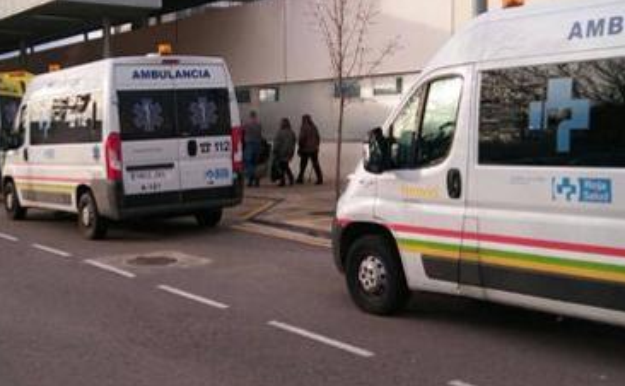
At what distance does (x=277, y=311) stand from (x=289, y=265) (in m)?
2.50

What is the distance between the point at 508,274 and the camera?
6514 millimetres

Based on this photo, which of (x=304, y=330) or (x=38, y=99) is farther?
(x=38, y=99)

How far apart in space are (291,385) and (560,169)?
2.35 m

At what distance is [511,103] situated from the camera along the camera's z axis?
6.43m

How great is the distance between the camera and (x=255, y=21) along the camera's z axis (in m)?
25.3

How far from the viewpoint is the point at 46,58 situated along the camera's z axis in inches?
1608

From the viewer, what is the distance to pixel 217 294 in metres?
8.75

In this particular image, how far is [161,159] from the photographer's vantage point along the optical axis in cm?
1242

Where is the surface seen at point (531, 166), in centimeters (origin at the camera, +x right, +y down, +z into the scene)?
(156, -19, 628)

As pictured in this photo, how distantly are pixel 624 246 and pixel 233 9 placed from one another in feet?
72.2

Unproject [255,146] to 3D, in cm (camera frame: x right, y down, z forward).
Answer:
(-140, -115, 2142)

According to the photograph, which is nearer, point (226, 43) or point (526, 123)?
point (526, 123)

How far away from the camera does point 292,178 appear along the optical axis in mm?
21592

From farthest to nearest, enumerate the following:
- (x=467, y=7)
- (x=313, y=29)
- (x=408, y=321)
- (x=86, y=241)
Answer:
(x=313, y=29), (x=467, y=7), (x=86, y=241), (x=408, y=321)

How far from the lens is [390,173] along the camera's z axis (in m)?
7.40

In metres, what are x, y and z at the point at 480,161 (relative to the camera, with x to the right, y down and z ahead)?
(1.27, -0.24, 6.65)

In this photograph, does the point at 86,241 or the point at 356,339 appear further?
the point at 86,241

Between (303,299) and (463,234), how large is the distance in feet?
7.17

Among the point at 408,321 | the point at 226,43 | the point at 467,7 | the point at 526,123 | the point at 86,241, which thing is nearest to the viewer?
the point at 526,123

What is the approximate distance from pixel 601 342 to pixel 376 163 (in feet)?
7.49

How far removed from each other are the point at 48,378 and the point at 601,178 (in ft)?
13.0

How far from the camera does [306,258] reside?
35.9 feet
